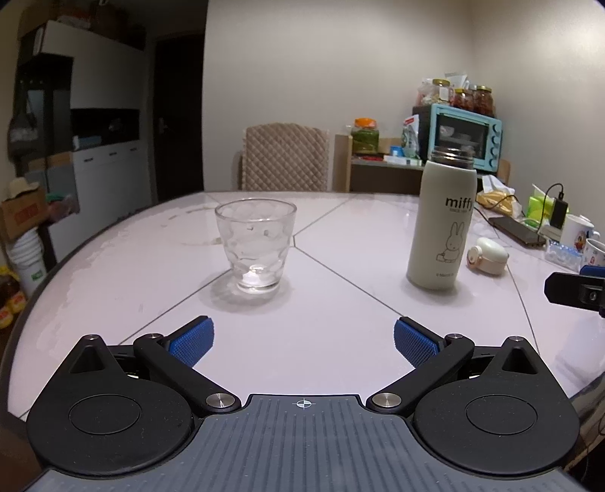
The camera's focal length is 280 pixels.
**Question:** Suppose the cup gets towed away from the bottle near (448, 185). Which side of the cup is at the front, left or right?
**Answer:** Left.

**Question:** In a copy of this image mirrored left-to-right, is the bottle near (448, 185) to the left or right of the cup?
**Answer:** Left.

